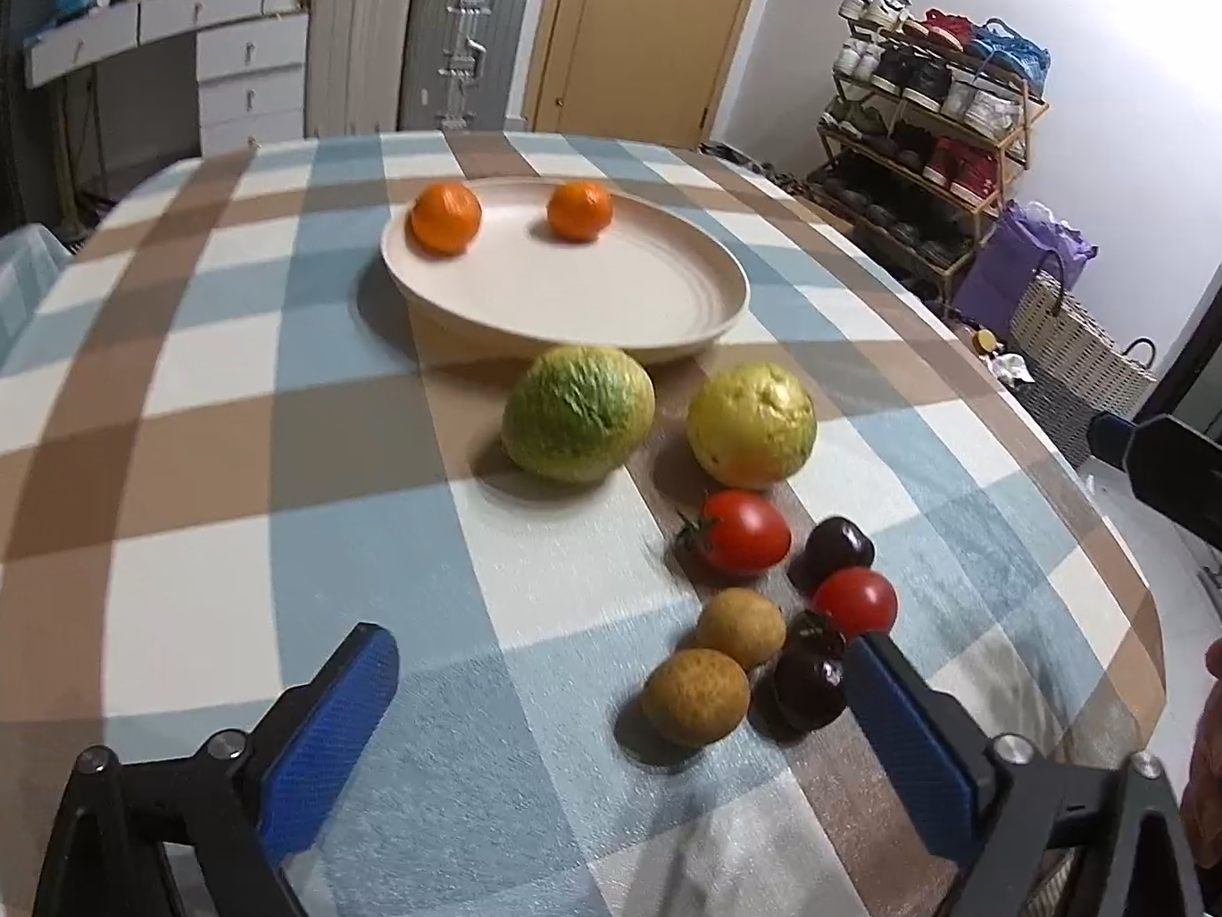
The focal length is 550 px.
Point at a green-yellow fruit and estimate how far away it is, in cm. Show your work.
Pixel: (580, 410)
Endpoints: (504, 410), (652, 419)
Apparent span = √((652 - 504)² + (419 - 410)²) = 148 px
Physical span ≈ 5.5 cm
Distance from the camera = focal length · physical span / apparent span = 550 · 5.5 / 148 = 20.4 cm
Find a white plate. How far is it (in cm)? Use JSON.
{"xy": [655, 289], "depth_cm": 34.4}
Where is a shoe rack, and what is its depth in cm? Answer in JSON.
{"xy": [1012, 152], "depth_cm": 122.9}
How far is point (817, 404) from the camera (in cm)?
30.7
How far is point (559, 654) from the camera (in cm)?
17.2
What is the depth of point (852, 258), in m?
0.522
